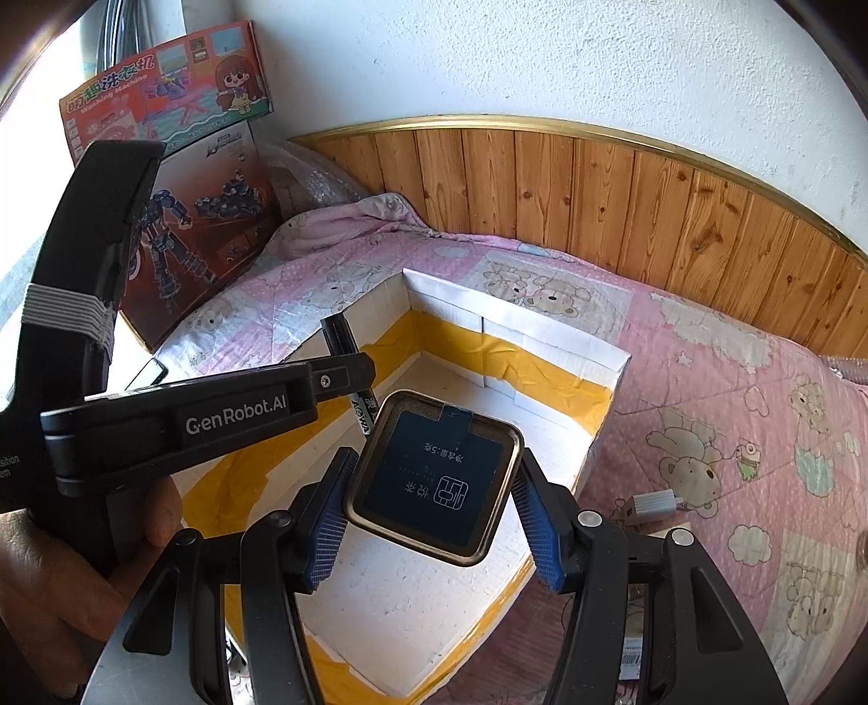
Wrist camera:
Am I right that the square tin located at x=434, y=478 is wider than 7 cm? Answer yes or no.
no
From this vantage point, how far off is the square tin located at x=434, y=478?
3.8 in
